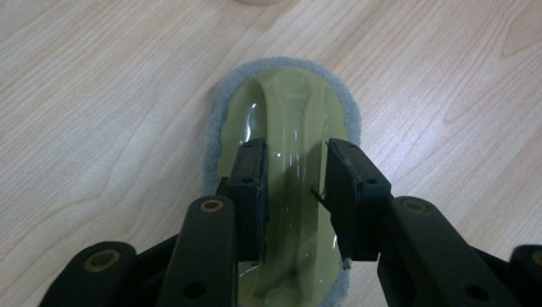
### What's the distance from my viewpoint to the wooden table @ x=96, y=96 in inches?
6.2 inches from the camera.

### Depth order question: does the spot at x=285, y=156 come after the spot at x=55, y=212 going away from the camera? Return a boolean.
False

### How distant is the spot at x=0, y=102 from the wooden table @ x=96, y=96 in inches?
Straight line: 2.0 inches.

